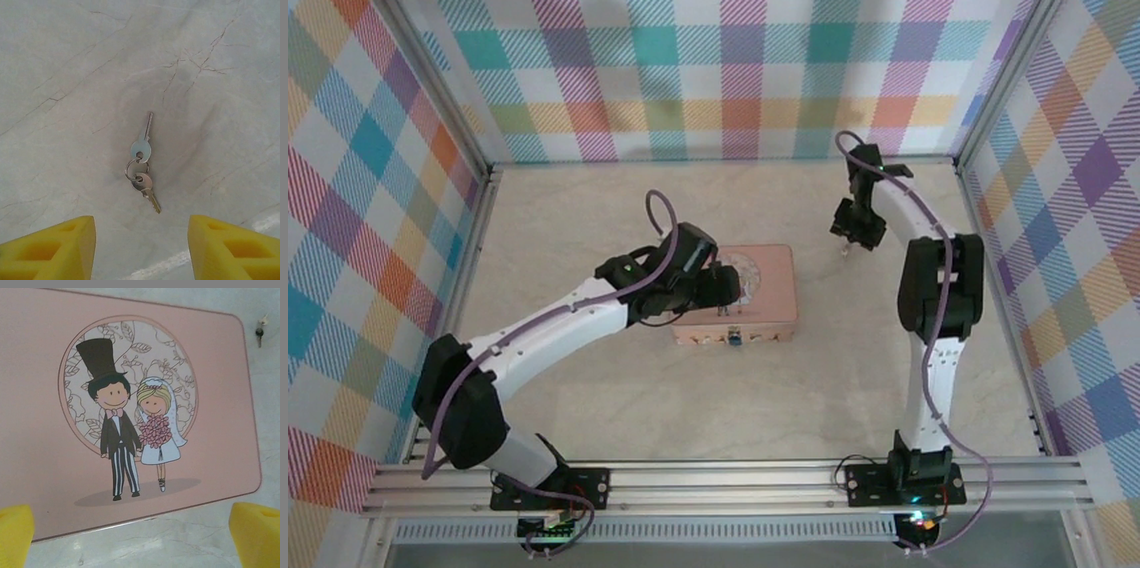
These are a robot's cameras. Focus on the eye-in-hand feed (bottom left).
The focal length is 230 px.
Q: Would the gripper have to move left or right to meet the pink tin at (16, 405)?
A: left
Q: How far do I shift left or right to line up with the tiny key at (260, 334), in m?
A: right: 0.206 m
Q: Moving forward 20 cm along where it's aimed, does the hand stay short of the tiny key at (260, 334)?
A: yes
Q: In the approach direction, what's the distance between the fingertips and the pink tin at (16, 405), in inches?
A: 2.9 in
